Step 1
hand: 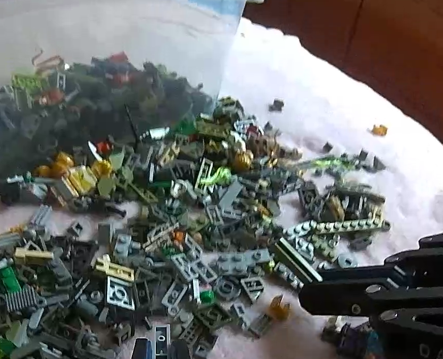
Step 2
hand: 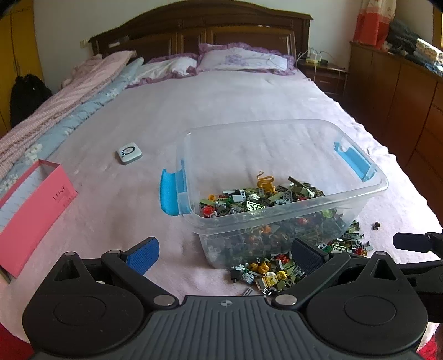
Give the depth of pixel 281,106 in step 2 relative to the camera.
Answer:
75.8 cm
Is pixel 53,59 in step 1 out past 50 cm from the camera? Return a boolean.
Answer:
false
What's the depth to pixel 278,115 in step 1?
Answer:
40.6 cm
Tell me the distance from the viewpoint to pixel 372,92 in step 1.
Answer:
55.9 cm
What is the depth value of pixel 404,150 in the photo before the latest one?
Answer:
40.9 cm
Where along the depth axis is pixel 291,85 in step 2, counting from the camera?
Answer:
103.0 cm
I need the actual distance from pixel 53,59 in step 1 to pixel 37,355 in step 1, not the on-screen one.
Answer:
17.5 cm
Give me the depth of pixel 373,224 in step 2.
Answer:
33.0 cm
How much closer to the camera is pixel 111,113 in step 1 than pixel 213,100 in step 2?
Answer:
54.7 cm
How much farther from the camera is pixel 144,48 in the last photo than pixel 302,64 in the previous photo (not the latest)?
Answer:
85.6 cm
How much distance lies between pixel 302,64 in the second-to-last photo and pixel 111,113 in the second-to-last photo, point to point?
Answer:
37.8 cm
